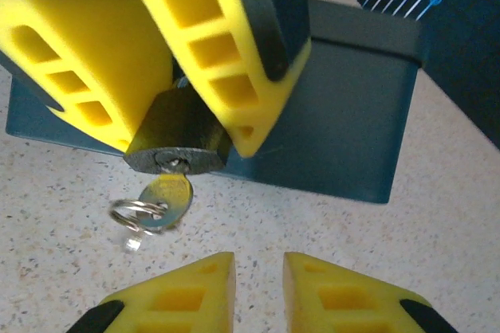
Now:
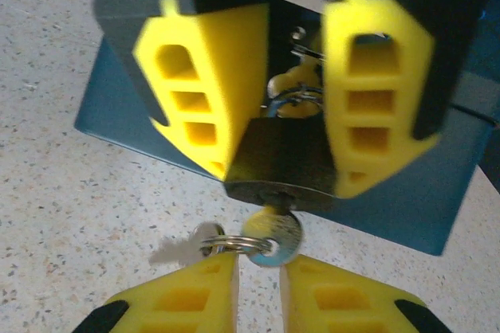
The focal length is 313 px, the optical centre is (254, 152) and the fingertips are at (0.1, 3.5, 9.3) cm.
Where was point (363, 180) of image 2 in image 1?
[255, 134]
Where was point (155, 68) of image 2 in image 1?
[20, 54]
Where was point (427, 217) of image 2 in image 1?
[370, 168]
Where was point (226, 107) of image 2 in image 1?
[99, 82]
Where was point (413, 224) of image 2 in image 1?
[361, 178]
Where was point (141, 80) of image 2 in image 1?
[16, 68]
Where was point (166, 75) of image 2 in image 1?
[34, 59]
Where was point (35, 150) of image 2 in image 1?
out of view
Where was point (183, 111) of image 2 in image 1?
[68, 94]
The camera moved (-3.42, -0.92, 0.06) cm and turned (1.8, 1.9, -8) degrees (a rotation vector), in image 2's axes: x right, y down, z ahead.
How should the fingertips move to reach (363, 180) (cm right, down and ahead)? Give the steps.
In image 1: (255, 134)
Lens distortion: small
Without the rotation = (255, 134) rotated by (-1.8, -1.9, 8) degrees = (246, 143)
Parallax in x = 246 - 363 = -117 px
Pixels from centre = 246 - 254 = -8 px
Depth = (focal length * move right - pixels from centre * move ahead) / parallax = (313 * (-3.42) - (-8) * 0.06) / (-117) = (-1070.46 - (-0.48)) / (-117) = -1069.98 / (-117) = 9.1 cm
Right of the camera = (x - centre x) * depth / focal length = (363 - 254) * 9.1 / 313 = 3.2 cm
Down from the camera = (y - centre y) * depth / focal length = (180 - 152) * 9.1 / 313 = 0.8 cm
Offset = (right, down, depth) - fingertips = (3.2, 0.8, 9.1) - (0.1, 3.5, 9.3) = (3.1, -2.7, -0.2) cm
Between the fingers? no
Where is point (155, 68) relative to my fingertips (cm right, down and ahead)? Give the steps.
In image 1: (20, 54)
Lens distortion: small
Without the rotation = (20, 54) rotated by (-1.8, -1.9, 8) degrees = (22, 30)
Parallax in x = 22 - 155 = -133 px
Pixels from centre = 22 - 254 = -232 px
Depth = (focal length * move right - pixels from centre * move ahead) / parallax = (313 * (-3.42) - (-232) * 0.06) / (-133) = (-1070.46 - (-13.92)) / (-133) = -1056.54 / (-133) = 7.9 cm
Right of the camera = (x - centre x) * depth / focal length = (155 - 254) * 7.9 / 313 = -2.5 cm
Down from the camera = (y - centre y) * depth / focal length = (68 - 152) * 7.9 / 313 = -2.1 cm
Offset = (right, down, depth) - fingertips = (-2.5, -2.1, 7.9) - (0.1, 3.5, 9.3) = (-2.6, -5.6, -1.4) cm
Between the fingers? no
